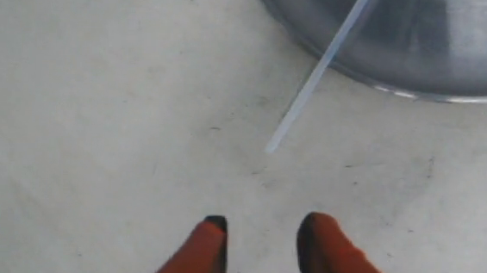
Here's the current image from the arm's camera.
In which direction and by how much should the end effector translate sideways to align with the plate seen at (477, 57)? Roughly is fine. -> 0.11 m to the right
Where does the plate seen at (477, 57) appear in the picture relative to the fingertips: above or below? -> above
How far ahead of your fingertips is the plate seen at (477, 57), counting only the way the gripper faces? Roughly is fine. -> ~0.13 m
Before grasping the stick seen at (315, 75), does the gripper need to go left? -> no
